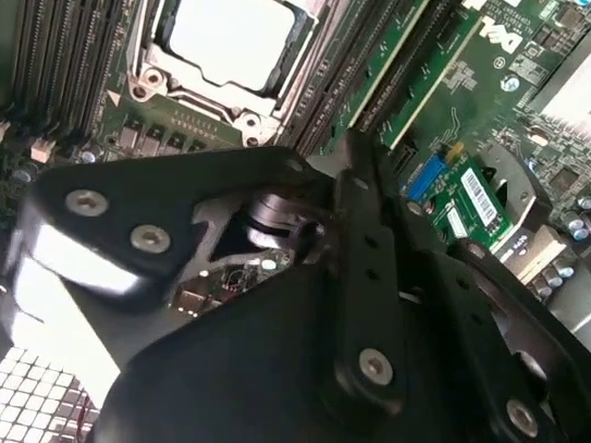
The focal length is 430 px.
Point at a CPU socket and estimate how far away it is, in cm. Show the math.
Position in the image: (242, 10)
Edge pixels: (138, 10), (326, 48)
Size in pixels = sqrt((326 - 138)^2 + (48 - 10)^2) = 192 px
Actual size ≈ 7.8 cm
Depth = focal length * actual size / size in pixels = 430 * 7.8 / 192 = 17.5 cm
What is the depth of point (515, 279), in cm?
11.8
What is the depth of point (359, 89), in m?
0.20
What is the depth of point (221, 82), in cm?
19.0
